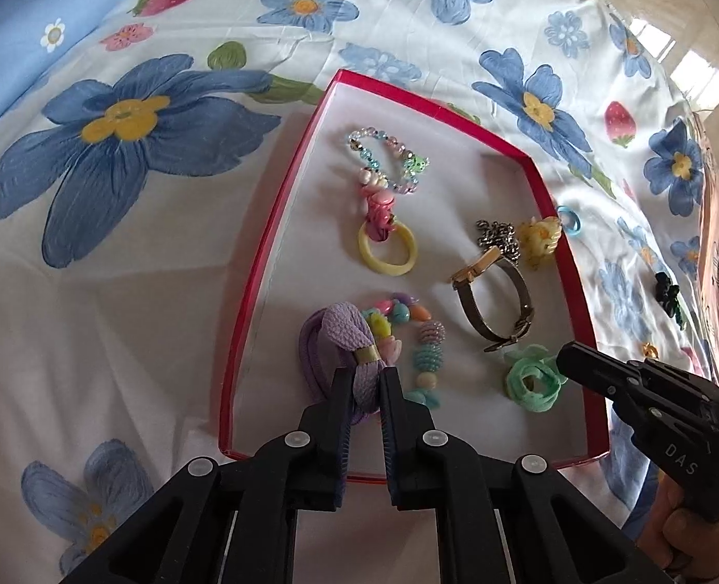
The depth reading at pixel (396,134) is 268 mm.
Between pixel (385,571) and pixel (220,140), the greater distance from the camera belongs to pixel (220,140).
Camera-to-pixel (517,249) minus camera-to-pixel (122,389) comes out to 118 mm.
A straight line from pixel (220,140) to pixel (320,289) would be 143 mm long.
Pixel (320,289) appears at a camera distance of 171 mm.
